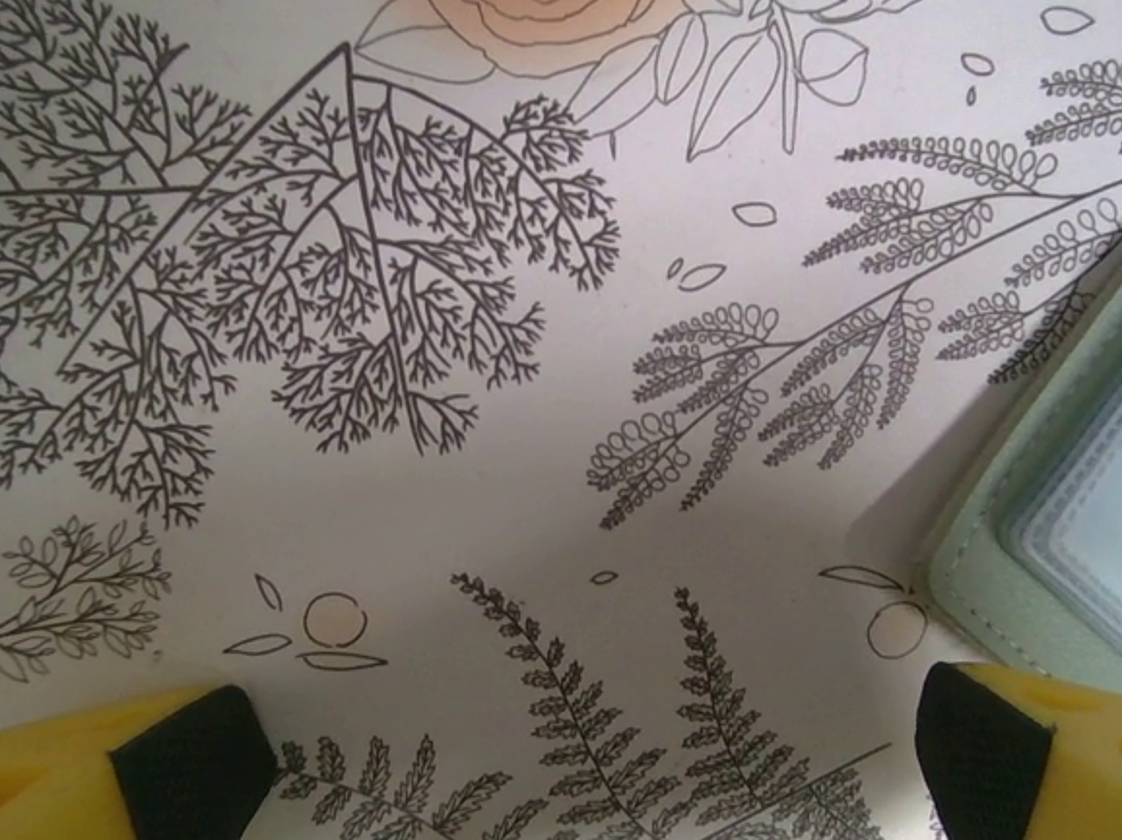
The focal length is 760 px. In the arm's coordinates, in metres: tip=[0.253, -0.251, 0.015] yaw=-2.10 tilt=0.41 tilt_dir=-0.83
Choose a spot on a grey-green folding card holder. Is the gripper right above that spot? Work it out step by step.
Grey-green folding card holder: at (1008, 555)
Spot straight below the gripper: (575, 692)
Gap right in the picture ≈ 0.059 m
Gap up in the picture ≈ 0.016 m
Picture right, in the arm's axes = (cos(yaw), sin(yaw)) = (cos(-2.10), sin(-2.10)) = (-0.505, -0.863)
Picture up, in the arm's axes = (-sin(yaw), cos(yaw)) = (0.863, -0.505)
Move = gap right × picture right + gap up × picture up = 0.059 × (-0.505, -0.863) + 0.016 × (0.863, -0.505) = (-0.016, -0.059) m
New position = tip + move = (0.253, -0.251) + (-0.016, -0.059) = (0.237, -0.310) m
Length of the move = √((-0.016)² + (-0.059)²) = 0.061 m
Lined up (within 0.02 m)? 0.061 ≥ 0.02, so no
